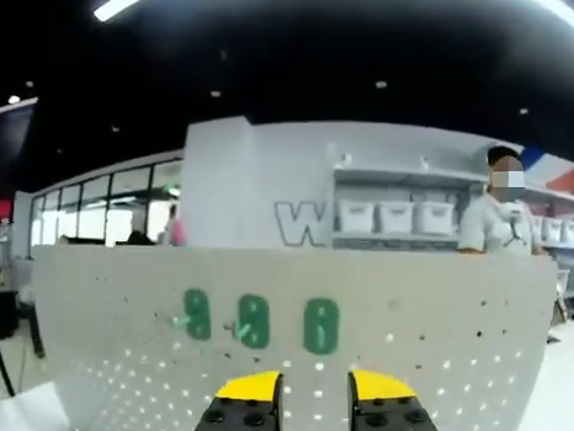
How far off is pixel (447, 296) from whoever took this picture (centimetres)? approximately 15.9 cm
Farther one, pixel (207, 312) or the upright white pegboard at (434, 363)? pixel (207, 312)
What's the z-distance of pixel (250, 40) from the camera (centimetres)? approximately 184.7 cm
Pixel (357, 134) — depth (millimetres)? approximately 2735 mm
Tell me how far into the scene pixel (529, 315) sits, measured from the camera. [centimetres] approximately 13.7 cm
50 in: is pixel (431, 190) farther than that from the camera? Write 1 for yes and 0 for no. 1
